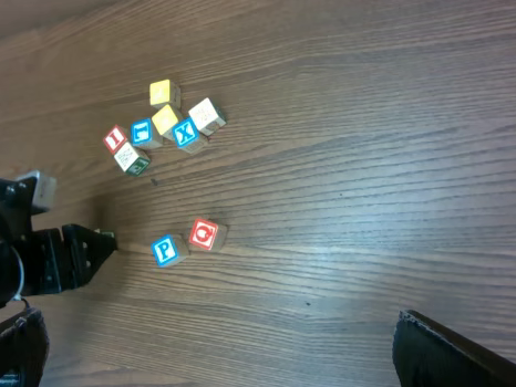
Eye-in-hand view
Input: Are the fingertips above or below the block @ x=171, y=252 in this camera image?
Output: The fingertips appear below the block @ x=171, y=252 in the camera image.
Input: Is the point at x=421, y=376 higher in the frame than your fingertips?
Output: Nope.
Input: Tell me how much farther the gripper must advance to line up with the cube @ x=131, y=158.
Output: 37.4cm along the approach axis.
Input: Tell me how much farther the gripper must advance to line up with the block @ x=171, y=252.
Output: 28.6cm along the approach axis.
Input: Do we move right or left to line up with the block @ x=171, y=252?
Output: Pretty sure it's left.
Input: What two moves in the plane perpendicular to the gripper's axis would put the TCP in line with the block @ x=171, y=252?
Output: Go 5.8cm left and 16.4cm down.
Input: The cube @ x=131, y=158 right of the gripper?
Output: nope
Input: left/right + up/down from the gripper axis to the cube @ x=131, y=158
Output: The gripper should go 11.6cm left and 7.7cm down.
